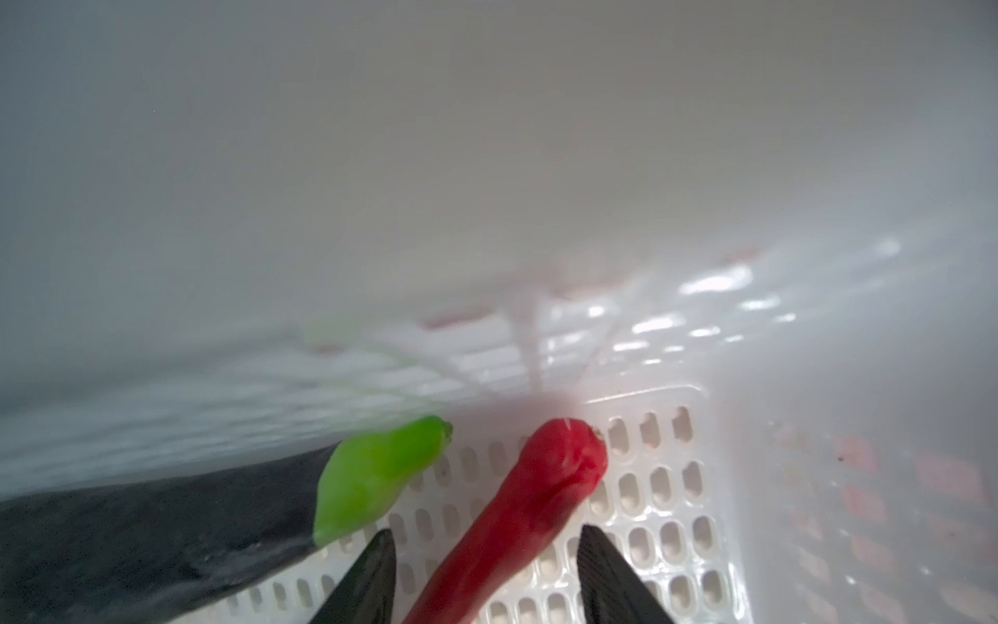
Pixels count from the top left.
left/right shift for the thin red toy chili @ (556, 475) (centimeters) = right 2.0
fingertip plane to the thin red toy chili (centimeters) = 0.8
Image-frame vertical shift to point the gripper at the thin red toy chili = up
